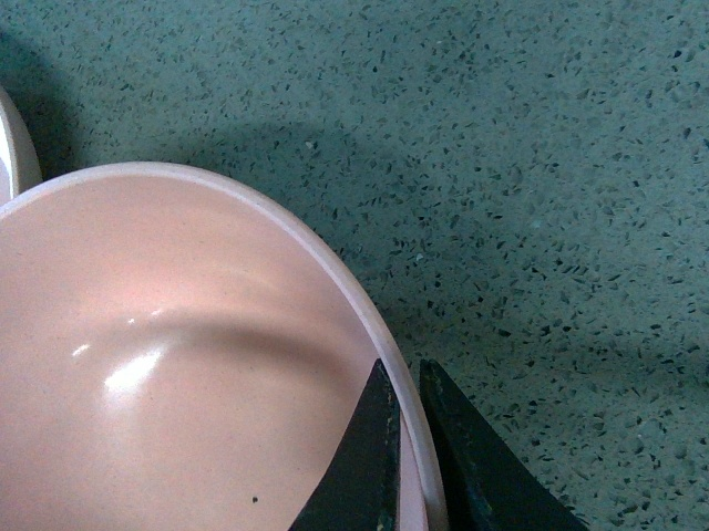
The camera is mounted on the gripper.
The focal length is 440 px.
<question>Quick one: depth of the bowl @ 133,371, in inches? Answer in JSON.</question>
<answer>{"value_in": 5}</answer>
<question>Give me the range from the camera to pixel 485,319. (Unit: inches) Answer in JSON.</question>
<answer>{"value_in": 5}</answer>
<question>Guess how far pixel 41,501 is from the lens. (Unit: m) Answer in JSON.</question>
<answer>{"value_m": 0.12}</answer>
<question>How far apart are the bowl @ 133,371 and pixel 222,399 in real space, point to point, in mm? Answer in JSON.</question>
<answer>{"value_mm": 30}</answer>
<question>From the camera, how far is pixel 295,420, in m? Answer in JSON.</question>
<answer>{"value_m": 0.12}</answer>
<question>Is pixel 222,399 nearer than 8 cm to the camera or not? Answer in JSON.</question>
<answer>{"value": false}</answer>
